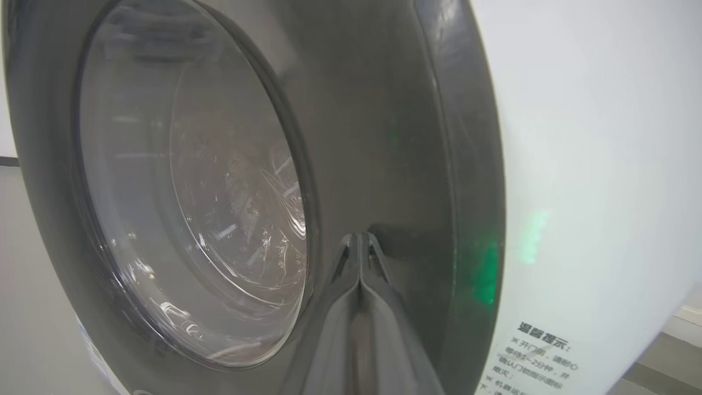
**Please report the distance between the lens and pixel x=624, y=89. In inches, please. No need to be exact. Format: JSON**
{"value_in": 4}

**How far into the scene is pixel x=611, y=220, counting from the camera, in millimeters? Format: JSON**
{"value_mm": 112}

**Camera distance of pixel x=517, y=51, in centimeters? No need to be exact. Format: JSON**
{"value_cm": 12}

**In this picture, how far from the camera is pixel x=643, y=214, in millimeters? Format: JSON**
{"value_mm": 102}

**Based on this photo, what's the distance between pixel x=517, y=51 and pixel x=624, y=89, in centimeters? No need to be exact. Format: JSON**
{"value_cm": 4}

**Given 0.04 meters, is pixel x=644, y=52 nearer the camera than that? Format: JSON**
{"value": false}

